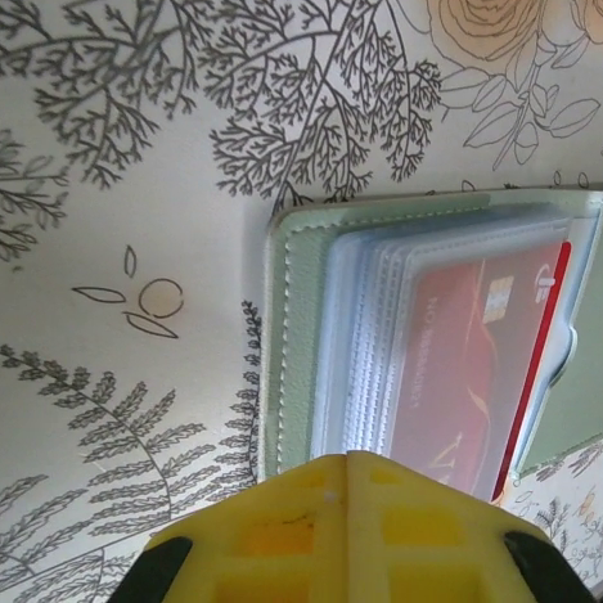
Imagine wiping the image blank with a sideways stroke beginning at the right border. Does the red credit card at 478,310 vanish ahead of the centre point?
A) yes
B) no
A) yes
For someone looking through this camera's viewfinder, is the red credit card at 478,310 on their right or left?
A) left
B) right
B) right
